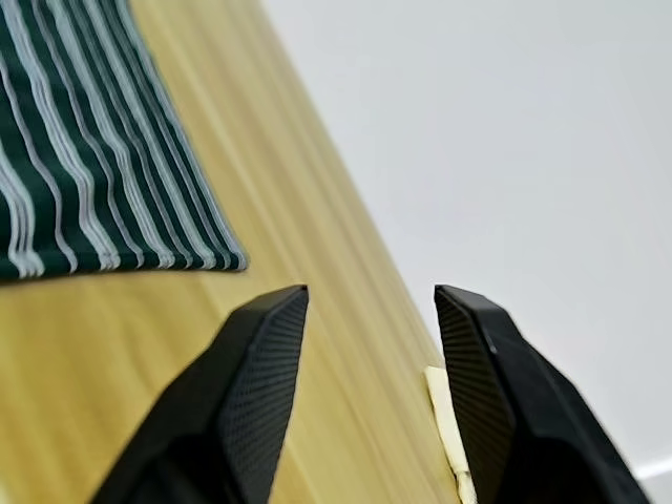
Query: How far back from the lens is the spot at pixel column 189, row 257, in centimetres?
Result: 21.4cm
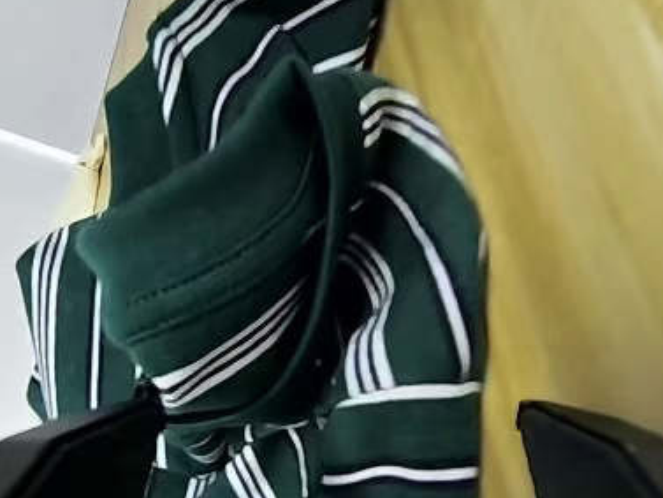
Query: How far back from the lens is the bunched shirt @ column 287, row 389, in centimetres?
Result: 14.2cm
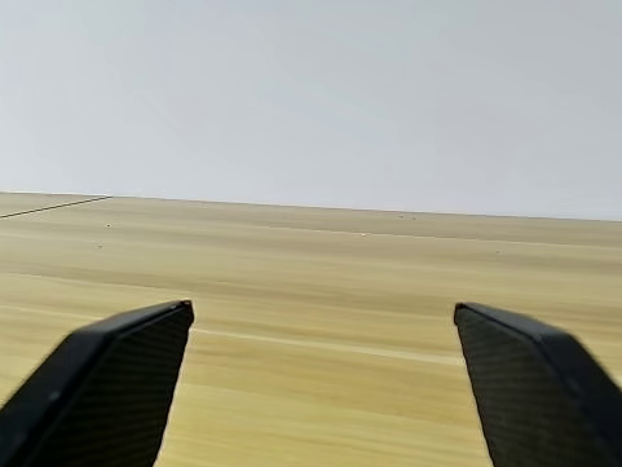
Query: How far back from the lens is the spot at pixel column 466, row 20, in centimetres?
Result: 49.3cm
